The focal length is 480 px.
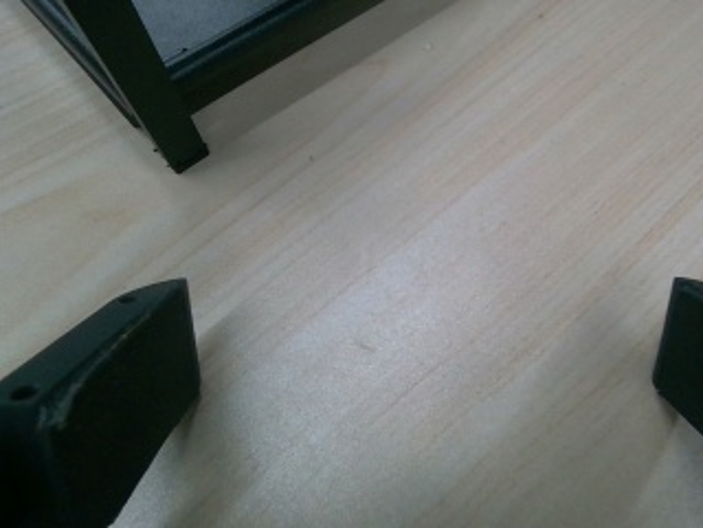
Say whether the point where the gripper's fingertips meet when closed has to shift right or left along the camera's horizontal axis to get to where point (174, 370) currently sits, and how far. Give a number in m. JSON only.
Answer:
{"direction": "left", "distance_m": 0.046}

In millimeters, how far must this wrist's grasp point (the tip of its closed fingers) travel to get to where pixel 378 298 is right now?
14

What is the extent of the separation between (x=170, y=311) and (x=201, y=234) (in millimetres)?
58

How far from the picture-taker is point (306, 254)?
0.131m

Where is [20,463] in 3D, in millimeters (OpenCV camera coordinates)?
(-37, 23, 56)

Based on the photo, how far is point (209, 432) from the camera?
109mm

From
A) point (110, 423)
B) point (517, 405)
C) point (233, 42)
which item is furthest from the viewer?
point (233, 42)

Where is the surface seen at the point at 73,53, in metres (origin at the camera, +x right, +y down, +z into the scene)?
(-0.095, -0.072, 0.167)

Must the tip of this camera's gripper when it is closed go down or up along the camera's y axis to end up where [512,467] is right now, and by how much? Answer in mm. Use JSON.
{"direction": "down", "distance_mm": 38}

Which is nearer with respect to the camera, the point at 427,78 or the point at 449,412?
the point at 449,412

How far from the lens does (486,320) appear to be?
0.119m

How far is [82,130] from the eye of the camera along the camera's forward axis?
0.510 ft

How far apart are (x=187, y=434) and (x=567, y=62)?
0.532 ft

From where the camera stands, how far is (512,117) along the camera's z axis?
149 millimetres

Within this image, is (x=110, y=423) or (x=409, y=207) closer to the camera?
(x=110, y=423)

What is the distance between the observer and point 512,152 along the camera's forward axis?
0.143 meters

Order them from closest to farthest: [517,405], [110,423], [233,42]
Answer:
[110,423] < [517,405] < [233,42]

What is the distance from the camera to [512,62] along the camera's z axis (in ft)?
0.527

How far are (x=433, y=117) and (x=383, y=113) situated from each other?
16 mm

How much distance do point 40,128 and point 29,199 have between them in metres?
0.028

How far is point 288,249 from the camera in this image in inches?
5.18

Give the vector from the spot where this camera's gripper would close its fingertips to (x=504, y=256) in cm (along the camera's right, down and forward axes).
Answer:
(2.5, -1.0, 1.4)

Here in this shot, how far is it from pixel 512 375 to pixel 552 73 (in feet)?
0.347

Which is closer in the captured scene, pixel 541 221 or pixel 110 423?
pixel 110 423

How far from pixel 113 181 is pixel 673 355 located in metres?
0.150

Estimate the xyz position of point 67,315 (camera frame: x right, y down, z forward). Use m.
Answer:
(-0.073, 0.013, 0.126)

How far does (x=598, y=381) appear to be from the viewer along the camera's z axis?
0.111m
